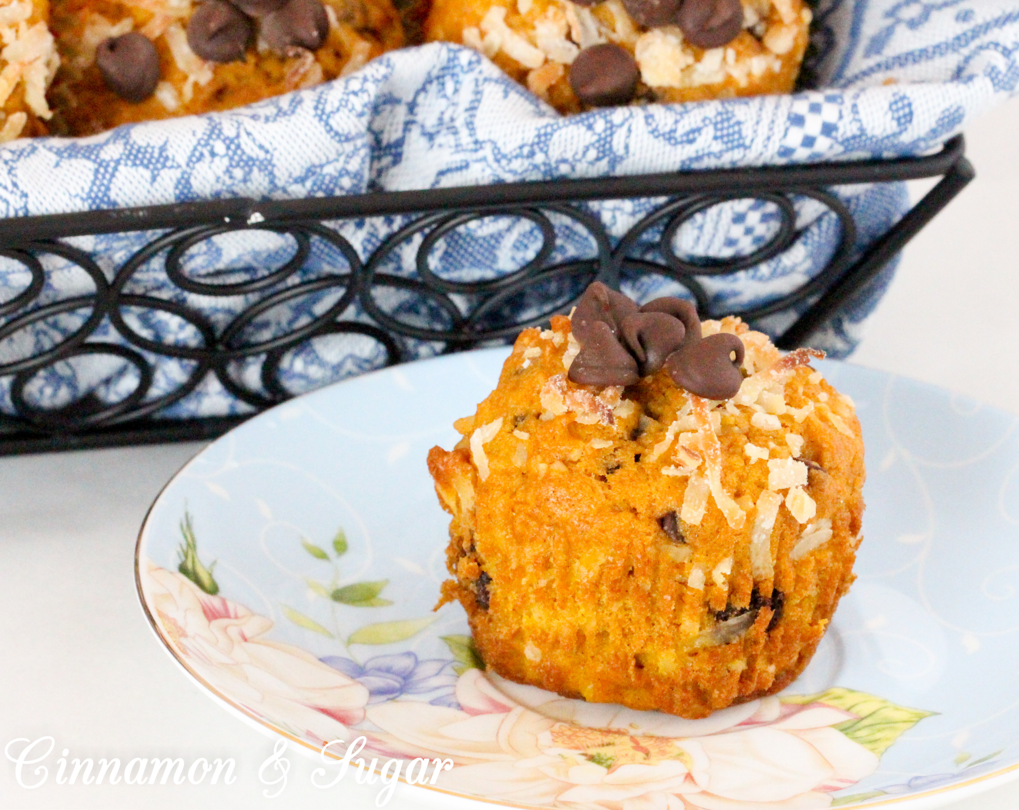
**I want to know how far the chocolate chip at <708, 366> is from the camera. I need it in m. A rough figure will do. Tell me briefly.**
From the viewpoint of this photo, the chocolate chip at <708, 366> is 0.26 meters away.

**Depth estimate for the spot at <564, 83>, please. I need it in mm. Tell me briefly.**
The spot at <564, 83> has a depth from the camera of 348 millimeters.

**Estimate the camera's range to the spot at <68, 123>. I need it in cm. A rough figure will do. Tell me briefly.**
From the viewpoint of this photo, the spot at <68, 123> is 35 centimeters away.

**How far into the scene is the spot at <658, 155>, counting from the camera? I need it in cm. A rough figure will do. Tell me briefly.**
Along the camera's viewing axis, the spot at <658, 155> is 33 centimeters out.

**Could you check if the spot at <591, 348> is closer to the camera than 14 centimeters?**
No

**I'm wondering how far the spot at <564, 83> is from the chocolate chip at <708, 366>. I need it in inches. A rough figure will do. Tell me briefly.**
As the crow flies, the chocolate chip at <708, 366> to the spot at <564, 83> is 4 inches.

